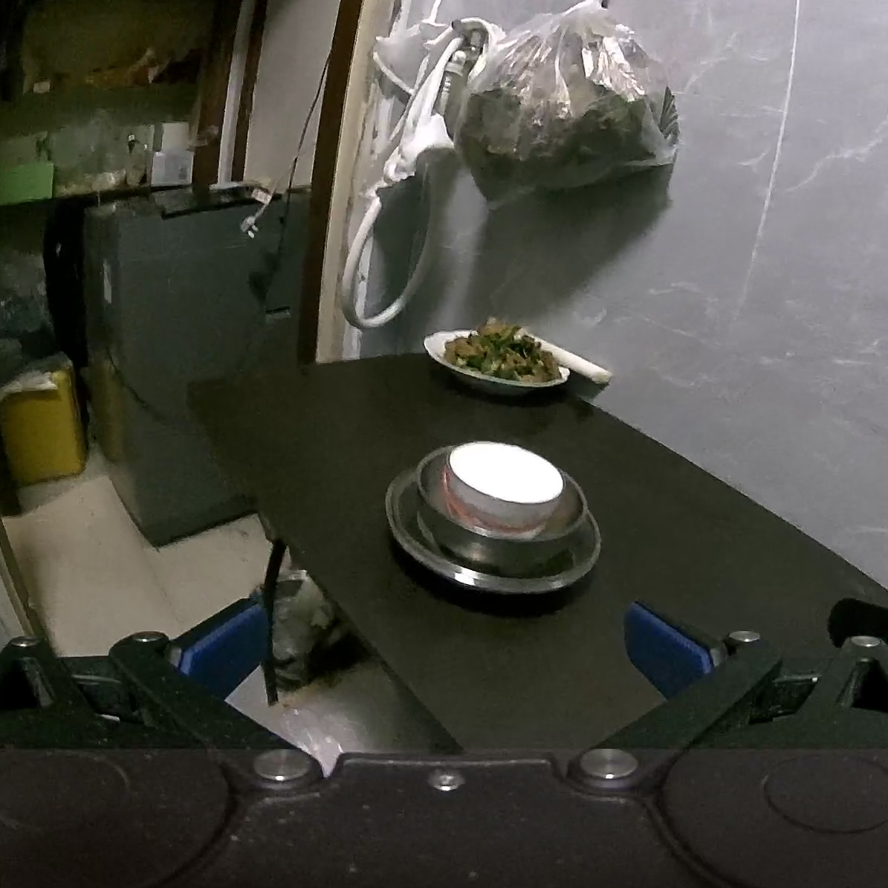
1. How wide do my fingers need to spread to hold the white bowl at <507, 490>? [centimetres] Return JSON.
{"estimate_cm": 8.1}
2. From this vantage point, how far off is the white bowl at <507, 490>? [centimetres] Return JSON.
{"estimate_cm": 37.6}
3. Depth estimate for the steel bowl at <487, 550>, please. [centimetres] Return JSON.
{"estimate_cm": 36.5}
